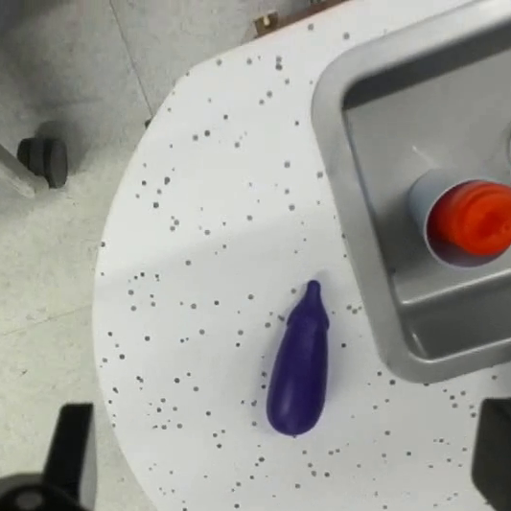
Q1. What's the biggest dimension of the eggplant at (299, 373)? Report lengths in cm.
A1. 8.0

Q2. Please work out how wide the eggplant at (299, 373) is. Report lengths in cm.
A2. 2.8

